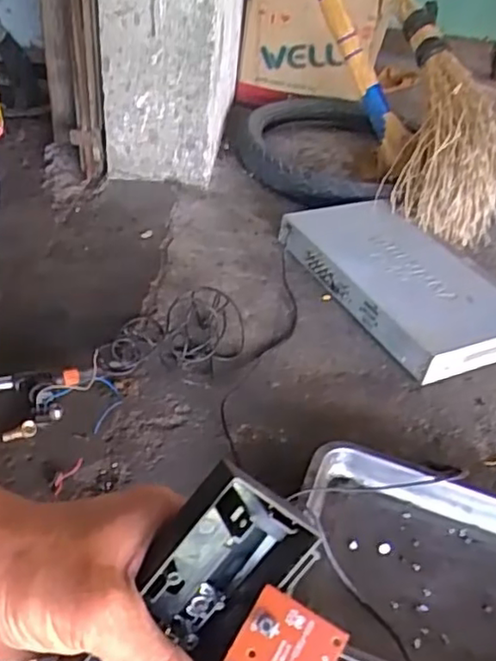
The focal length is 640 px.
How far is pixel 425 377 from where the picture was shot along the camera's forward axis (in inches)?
37.63

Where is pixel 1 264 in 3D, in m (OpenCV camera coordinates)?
(-0.413, -0.110, 1.049)

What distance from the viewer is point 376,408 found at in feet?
3.00

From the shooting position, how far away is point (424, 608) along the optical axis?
686mm

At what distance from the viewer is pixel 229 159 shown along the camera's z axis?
1464 millimetres

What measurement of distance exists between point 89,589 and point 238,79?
5.362 feet

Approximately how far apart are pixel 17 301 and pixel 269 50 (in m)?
1.01

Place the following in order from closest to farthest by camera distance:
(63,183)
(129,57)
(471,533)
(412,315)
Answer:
(471,533) < (412,315) < (129,57) < (63,183)

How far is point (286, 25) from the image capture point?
5.261 ft

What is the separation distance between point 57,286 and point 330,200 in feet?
1.82

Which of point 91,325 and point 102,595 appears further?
point 91,325

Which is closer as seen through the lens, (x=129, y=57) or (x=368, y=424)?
(x=368, y=424)

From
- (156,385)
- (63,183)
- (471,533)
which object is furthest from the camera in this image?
(63,183)

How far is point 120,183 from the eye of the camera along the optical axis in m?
1.33

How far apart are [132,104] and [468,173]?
63.6cm

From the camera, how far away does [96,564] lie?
0.796 feet

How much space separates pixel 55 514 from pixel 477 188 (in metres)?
1.14

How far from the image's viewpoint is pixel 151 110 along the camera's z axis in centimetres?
124.8

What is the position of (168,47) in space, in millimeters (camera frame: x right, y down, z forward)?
(-146, -505, 1170)

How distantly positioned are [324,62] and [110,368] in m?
1.10

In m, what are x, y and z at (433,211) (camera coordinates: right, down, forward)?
(0.337, -0.215, 1.209)

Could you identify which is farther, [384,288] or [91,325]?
[384,288]

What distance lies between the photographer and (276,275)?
1115 mm
